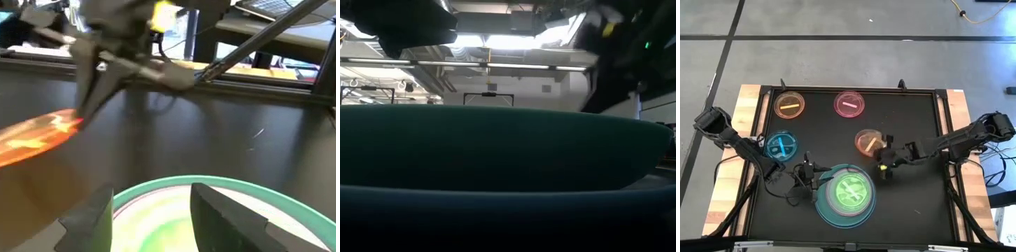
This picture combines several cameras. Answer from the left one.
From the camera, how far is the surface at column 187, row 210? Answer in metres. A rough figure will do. The camera is 0.28 m from the surface at column 187, row 210.
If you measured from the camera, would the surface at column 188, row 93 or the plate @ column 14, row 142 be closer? The nearer one is the plate @ column 14, row 142.
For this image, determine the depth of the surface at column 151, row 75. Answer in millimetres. Approximately 292 mm.
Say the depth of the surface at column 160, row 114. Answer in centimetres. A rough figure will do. About 52 cm from the camera.
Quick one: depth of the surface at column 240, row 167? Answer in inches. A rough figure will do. 16 in.
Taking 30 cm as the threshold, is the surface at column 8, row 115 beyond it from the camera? yes
